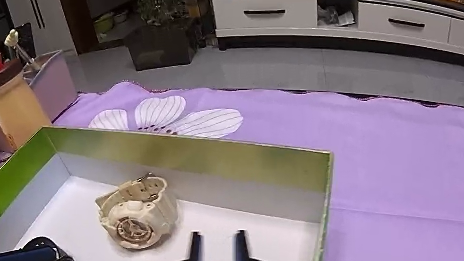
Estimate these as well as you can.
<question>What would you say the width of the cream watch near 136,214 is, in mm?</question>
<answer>Something like 59 millimetres.</answer>
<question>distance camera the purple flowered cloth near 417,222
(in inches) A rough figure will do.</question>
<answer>Around 8 inches.</answer>
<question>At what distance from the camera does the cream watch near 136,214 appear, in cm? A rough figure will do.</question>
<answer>20 centimetres.</answer>
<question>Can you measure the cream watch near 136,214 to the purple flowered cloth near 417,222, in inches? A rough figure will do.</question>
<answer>About 9 inches apart.</answer>
